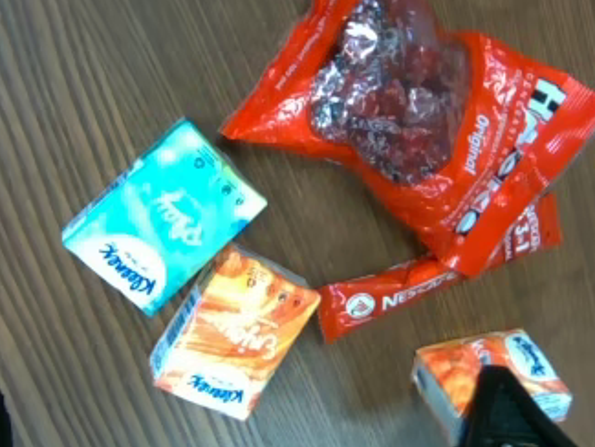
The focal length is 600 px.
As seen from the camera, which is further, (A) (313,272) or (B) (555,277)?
(B) (555,277)

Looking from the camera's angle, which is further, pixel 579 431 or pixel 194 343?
pixel 579 431

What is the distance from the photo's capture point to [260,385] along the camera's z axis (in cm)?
28.8

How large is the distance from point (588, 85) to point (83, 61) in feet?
0.881

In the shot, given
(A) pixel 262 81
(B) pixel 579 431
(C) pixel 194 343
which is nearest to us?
(A) pixel 262 81

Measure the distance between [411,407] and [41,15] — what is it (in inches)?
11.20

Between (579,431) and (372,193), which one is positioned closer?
(372,193)

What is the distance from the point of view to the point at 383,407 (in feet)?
1.148

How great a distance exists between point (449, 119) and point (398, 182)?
37 millimetres

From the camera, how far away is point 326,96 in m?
0.246

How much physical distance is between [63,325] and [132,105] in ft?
0.354

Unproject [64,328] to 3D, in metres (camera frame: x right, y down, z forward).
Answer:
(-0.109, 0.049, 0.281)

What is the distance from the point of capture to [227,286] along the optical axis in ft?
0.892

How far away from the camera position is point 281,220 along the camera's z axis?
298mm

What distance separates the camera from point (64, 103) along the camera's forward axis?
0.831ft

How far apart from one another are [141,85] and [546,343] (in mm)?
288

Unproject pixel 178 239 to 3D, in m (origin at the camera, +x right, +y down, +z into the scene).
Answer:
(-0.051, 0.007, 0.255)

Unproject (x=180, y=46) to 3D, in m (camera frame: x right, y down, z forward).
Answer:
(-0.052, -0.078, 0.260)

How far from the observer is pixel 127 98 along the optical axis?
26.0 centimetres

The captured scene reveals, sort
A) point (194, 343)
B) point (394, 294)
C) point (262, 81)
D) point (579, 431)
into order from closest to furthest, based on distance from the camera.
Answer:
point (262, 81)
point (194, 343)
point (394, 294)
point (579, 431)

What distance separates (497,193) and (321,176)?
0.088m

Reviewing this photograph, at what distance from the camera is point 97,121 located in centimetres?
25.9

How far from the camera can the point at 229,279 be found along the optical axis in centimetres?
27.2
